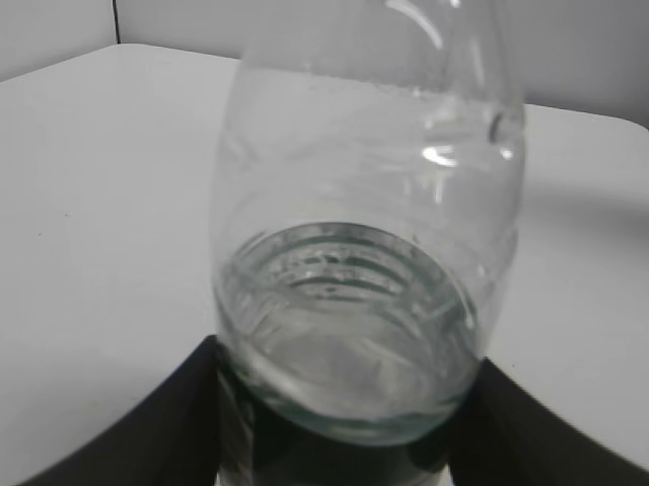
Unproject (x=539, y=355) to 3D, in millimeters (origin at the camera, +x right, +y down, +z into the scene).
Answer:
(98, 59, 231)

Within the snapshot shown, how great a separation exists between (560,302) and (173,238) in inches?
8.56

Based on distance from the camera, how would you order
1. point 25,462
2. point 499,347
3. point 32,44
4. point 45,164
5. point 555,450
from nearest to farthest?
point 555,450 → point 25,462 → point 499,347 → point 45,164 → point 32,44

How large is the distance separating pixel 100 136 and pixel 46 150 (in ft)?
0.136

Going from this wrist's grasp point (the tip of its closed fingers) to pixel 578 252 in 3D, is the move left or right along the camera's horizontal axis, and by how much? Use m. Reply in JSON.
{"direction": "right", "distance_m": 0.155}

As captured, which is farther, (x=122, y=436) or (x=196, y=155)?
(x=196, y=155)

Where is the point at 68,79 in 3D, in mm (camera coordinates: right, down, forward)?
(-235, -136, 456)

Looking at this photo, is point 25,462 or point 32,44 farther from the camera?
point 32,44

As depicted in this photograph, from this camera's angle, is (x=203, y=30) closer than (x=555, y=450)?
No

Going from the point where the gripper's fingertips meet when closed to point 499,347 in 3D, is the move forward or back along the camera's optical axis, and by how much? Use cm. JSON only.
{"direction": "forward", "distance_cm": 11.2}

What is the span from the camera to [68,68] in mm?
474

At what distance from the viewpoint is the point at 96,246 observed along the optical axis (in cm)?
27.1

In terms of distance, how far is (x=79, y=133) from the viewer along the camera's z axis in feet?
1.243

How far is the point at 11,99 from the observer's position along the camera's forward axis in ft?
1.334

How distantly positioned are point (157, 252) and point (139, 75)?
0.945 feet

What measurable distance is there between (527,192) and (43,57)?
48.4 centimetres

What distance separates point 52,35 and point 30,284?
15.10 inches

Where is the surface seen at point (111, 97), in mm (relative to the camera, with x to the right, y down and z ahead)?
(-190, -115, 440)

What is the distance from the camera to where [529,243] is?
0.313m

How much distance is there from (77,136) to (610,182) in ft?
1.388

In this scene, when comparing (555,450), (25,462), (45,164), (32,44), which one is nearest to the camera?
(555,450)

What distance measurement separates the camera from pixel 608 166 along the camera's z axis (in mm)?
443

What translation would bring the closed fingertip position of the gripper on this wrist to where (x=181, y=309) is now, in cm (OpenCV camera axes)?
(-7.4, 0.7, 12.3)

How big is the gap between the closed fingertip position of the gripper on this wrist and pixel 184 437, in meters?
0.048

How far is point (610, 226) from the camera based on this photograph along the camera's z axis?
0.352 meters

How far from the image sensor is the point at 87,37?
561 mm

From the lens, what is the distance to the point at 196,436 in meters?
0.078
